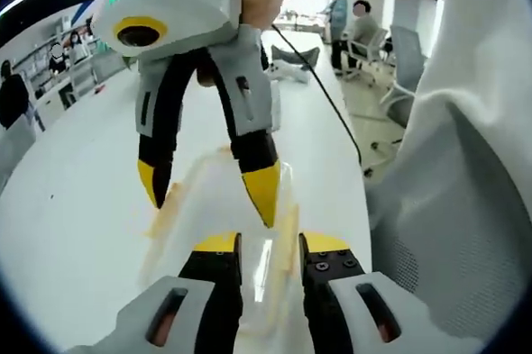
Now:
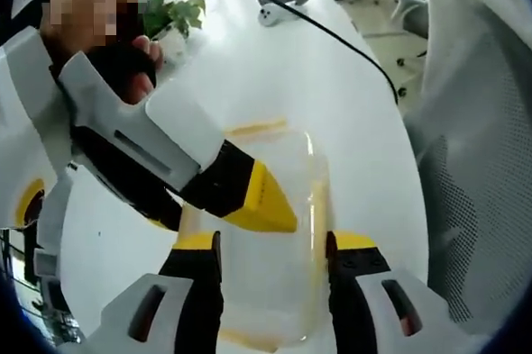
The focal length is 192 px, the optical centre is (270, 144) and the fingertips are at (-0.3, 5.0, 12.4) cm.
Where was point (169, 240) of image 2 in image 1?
[143, 220]
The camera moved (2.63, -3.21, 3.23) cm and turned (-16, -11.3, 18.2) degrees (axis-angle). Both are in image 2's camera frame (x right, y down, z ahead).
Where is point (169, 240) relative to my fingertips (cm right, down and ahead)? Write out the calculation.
In image 1: (143, 220)
Lens distortion: too large to triangulate
Estimated depth: about 21.8 cm
Right of the camera: about -14.4 cm
Down from the camera: about 13.6 cm
From the fingertips = (right, down, depth) - fingertips = (-14.4, 13.6, 21.8) - (-0.3, 5.0, 12.4) = (-14.1, 8.6, 9.4) cm
Would closing now pinch that exact spot? no
